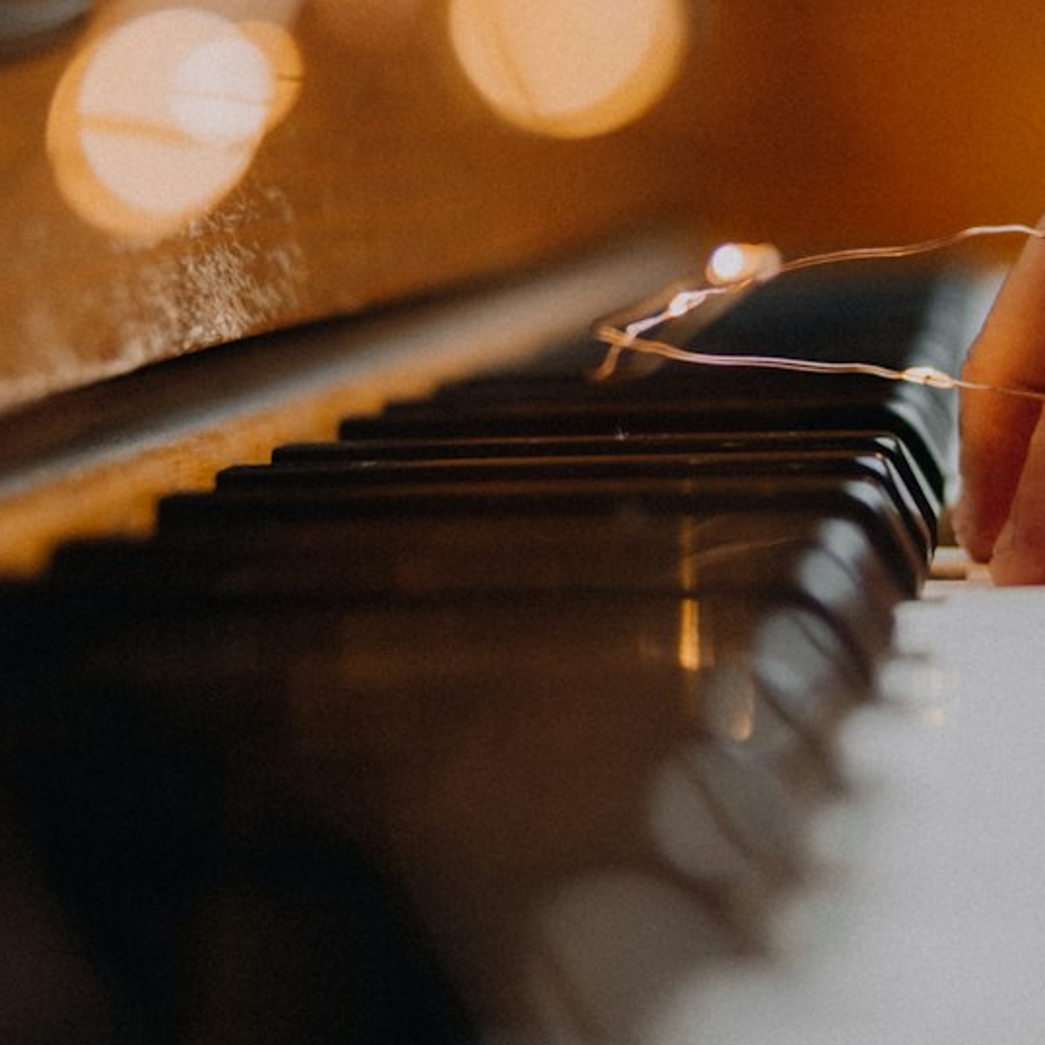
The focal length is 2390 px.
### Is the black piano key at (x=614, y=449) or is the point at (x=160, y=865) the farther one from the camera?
The black piano key at (x=614, y=449).

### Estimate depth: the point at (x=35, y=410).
25.9 centimeters.

